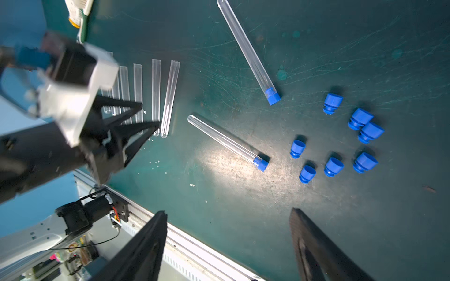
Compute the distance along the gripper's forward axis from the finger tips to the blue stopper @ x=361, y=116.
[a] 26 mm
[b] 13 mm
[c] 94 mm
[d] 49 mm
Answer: [c] 94 mm
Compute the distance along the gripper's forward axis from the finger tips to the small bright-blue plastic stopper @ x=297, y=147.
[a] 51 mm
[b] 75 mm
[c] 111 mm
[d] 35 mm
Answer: [c] 111 mm
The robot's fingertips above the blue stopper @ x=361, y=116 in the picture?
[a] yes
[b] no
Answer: [b] no
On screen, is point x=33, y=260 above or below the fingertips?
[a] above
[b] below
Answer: [b] below
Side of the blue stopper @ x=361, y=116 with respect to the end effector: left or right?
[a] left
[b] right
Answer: [b] right
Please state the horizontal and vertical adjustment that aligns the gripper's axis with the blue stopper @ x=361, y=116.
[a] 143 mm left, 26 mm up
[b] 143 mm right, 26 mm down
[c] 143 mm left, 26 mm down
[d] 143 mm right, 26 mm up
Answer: [d] 143 mm right, 26 mm up
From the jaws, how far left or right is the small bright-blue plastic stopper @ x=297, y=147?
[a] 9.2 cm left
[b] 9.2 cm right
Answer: [b] 9.2 cm right
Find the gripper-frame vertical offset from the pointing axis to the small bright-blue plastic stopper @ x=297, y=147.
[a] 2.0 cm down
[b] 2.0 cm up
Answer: [a] 2.0 cm down
